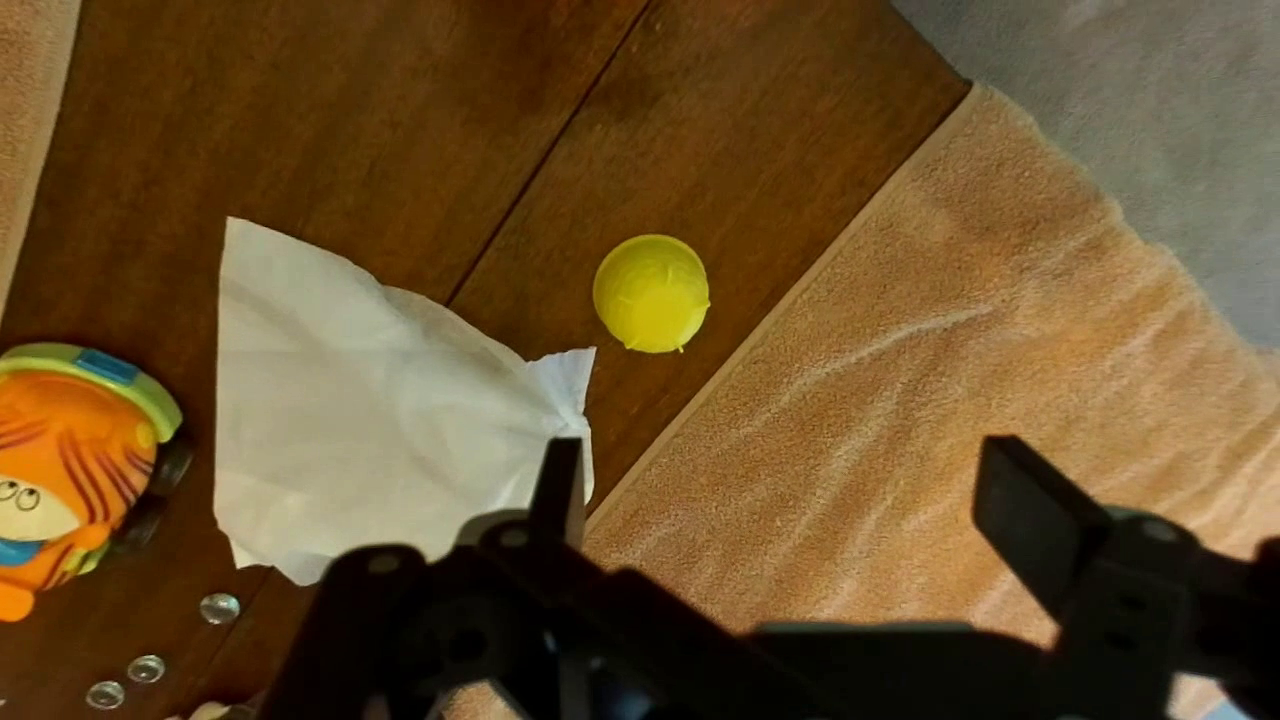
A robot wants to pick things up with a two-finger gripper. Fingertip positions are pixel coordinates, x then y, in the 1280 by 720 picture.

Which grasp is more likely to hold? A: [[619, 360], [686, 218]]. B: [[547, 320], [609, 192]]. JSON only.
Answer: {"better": "A", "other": "misses"}

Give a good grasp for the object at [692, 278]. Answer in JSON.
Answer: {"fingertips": [[579, 321], [722, 260]]}

